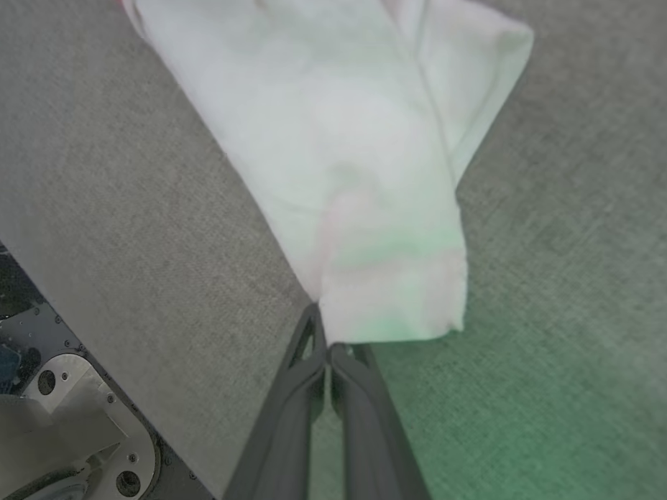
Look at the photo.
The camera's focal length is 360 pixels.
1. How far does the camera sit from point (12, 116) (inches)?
approx. 5.5 inches
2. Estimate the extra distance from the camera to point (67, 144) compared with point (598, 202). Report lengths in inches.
approx. 1.6 inches
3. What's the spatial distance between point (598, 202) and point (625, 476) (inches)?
approx. 2.9 inches
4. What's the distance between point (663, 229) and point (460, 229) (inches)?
approx. 1.9 inches
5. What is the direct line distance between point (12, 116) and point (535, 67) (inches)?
approx. 7.7 inches
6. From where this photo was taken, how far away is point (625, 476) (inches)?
approx. 3.7 inches
